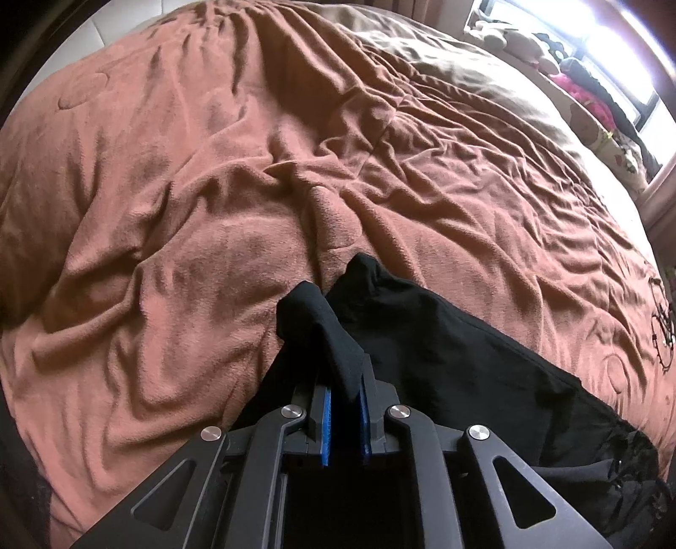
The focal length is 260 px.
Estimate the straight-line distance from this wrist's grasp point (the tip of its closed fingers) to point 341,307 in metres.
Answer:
0.033

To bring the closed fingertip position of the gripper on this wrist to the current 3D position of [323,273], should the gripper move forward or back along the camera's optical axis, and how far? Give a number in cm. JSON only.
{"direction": "forward", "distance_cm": 3.5}

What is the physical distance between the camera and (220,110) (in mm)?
193

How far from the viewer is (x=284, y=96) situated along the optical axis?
0.238 m

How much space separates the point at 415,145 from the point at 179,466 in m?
0.326

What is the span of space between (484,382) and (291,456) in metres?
0.134

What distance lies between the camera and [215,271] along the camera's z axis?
6.21 inches

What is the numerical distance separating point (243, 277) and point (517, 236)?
0.262 metres

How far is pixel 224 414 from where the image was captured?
0.132 m

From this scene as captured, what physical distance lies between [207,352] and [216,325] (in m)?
0.018

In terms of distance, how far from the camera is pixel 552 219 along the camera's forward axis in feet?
0.853

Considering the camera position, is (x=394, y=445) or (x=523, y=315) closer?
(x=394, y=445)

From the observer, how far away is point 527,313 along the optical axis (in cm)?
16.7

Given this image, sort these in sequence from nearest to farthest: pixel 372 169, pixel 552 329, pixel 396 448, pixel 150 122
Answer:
pixel 396 448, pixel 150 122, pixel 552 329, pixel 372 169

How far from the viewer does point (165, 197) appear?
144 millimetres

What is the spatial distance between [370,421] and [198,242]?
156mm

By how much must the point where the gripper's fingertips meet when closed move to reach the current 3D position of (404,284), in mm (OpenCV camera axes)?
(39, -40, 21)

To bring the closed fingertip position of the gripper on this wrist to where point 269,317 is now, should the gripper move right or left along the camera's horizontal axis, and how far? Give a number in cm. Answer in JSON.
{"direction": "left", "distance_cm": 4.2}

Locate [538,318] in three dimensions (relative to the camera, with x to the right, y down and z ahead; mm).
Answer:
(163, 21, 167)

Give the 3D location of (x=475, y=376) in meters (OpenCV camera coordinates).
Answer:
(0.087, 0.053, 0.142)

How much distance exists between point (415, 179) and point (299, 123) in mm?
141

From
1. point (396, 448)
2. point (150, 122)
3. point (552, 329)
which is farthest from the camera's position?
point (552, 329)

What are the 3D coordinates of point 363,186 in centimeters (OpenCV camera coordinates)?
(2.1, -9.2, 21.1)

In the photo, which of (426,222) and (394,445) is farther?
(426,222)

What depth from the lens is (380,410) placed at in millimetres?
80

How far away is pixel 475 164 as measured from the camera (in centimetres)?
26.4

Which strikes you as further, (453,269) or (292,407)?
(453,269)
